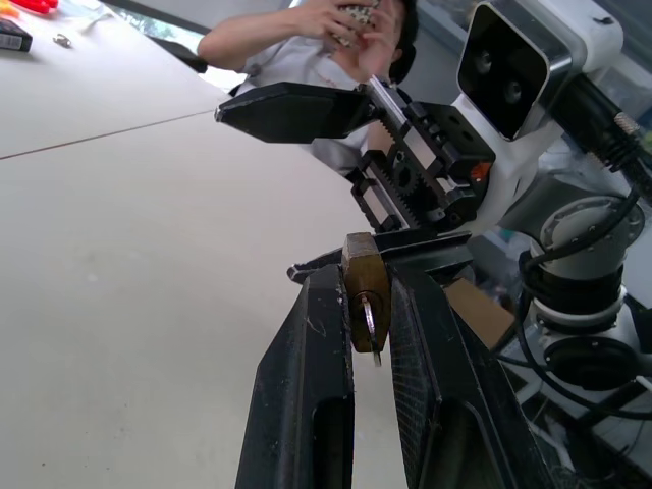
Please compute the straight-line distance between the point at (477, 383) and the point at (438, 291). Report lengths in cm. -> 2.2 centimeters
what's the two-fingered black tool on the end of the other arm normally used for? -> gripping and holding objects
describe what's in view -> Black gripper jaws hold a small brass-coloured item over a pale tabletop, with a second robot arm and gripper on the right and a person in a light top behind the table.
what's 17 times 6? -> 102
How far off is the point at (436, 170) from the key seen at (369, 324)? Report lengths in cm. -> 9.3 centimeters
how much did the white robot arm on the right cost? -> Can't tell, the photo doesn't show what the arm cost.
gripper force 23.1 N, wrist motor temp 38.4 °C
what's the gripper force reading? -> The gripper force reads 23.1 N.
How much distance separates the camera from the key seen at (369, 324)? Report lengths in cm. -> 9.2 centimeters
